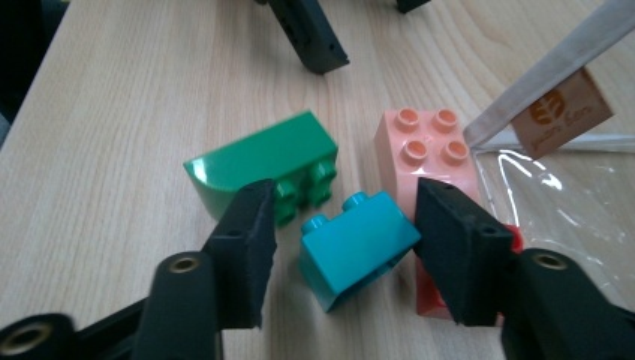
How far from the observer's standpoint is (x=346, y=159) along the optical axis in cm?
14.7

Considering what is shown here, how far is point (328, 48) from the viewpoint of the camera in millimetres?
150

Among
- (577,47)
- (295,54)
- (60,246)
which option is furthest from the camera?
(295,54)

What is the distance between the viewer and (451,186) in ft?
0.289

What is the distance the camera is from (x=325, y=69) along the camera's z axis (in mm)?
166

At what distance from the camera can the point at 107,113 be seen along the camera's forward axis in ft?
0.492

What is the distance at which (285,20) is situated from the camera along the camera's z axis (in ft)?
0.495

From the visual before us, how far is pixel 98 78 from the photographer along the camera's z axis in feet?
0.526

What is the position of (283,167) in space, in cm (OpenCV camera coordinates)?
(-1.1, -0.4, 10.6)

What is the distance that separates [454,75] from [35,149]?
20.6cm

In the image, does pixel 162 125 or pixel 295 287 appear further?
pixel 162 125

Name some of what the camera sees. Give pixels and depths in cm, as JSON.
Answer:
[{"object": "teal brick", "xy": [357, 243], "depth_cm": 9.5}, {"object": "green curved brick", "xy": [262, 161], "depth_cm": 10.8}, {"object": "pink brick", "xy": [424, 150], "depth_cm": 12.4}, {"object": "red brick", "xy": [430, 296], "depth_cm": 11.1}]

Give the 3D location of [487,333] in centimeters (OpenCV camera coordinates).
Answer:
(6.0, 5.4, 11.4)

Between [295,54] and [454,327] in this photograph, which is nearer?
[454,327]

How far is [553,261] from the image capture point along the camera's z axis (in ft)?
0.210

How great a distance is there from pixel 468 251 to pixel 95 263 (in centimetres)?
12.3

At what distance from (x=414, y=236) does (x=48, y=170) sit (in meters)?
0.146

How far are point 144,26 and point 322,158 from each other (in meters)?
0.146
